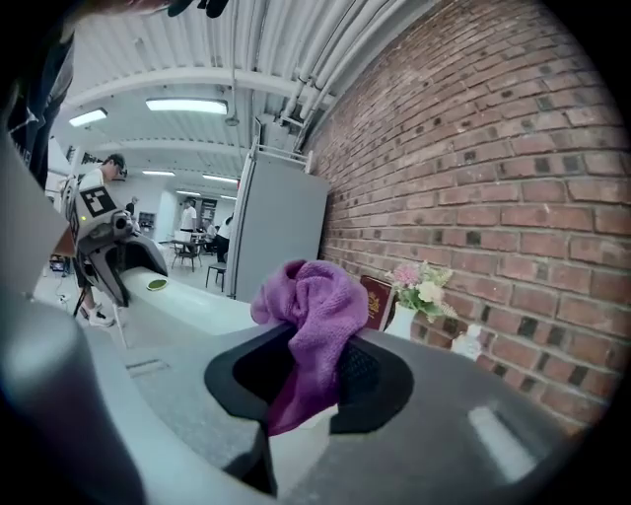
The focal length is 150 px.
Which is at less depth: the surface at x=410, y=321 or the purple cloth @ x=317, y=314?
Options: the purple cloth @ x=317, y=314 | the surface at x=410, y=321
the purple cloth @ x=317, y=314
Depth estimate for the surface at x=344, y=132, please.
Options: 353.9 cm | 229.0 cm | 95.9 cm | 148.2 cm
95.9 cm
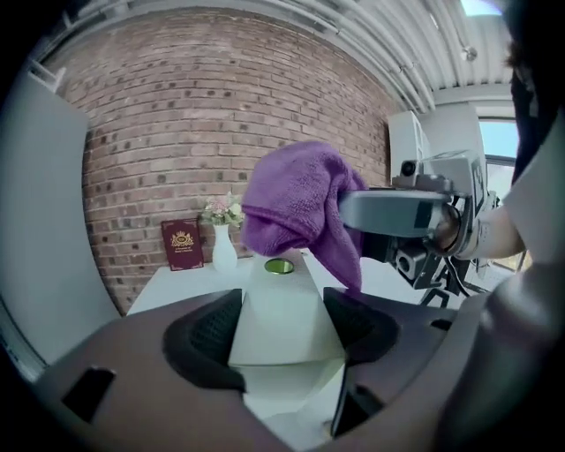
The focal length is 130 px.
Which is at less depth: the surface at x=365, y=227 or the surface at x=237, y=122?
Options: the surface at x=237, y=122 | the surface at x=365, y=227
the surface at x=365, y=227
Depth estimate for the surface at x=167, y=250, please.
Options: 46.5 cm | 28.8 cm | 17.9 cm
46.5 cm
